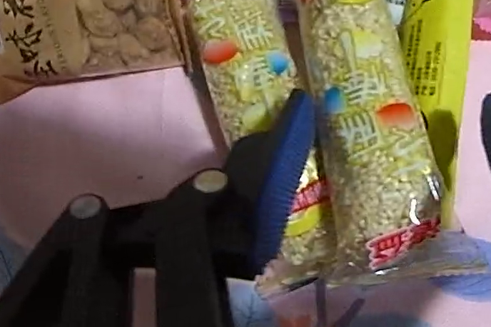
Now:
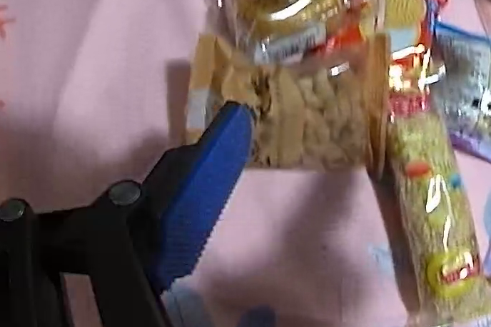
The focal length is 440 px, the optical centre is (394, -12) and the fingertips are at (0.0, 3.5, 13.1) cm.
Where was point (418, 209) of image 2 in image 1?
[228, 107]
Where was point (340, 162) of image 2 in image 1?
[141, 58]
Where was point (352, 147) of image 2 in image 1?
[149, 35]
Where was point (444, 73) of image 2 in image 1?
out of view
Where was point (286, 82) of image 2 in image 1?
out of view
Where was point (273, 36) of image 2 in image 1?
out of view
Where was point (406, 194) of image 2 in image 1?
[214, 90]
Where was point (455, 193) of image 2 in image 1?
[280, 80]
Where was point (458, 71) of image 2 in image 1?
out of view
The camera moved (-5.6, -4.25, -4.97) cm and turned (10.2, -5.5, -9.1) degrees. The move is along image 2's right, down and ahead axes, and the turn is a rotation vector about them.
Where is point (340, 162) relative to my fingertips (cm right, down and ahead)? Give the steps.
Same point in image 1: (141, 58)
Lens distortion: too large to triangulate
Depth by eye ≈ 18.7 cm
Right of the camera ≈ -2.4 cm
Down from the camera ≈ 7.9 cm
Offset = (right, down, depth) − fingertips = (-2.4, 7.9, 18.7) − (0.0, 3.5, 13.1) = (-2.4, 4.4, 5.6) cm
Is that point where the fingertips would close? no
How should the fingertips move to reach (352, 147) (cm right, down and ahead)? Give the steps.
Same point in image 1: (149, 35)
Lens distortion: too large to triangulate
Depth by eye ≈ 18.7 cm
Right of the camera ≈ -1.9 cm
Down from the camera ≈ 7.1 cm
Offset = (right, down, depth) − fingertips = (-1.9, 7.1, 18.7) − (0.0, 3.5, 13.1) = (-1.9, 3.6, 5.6) cm
Is that point where the fingertips would close? no
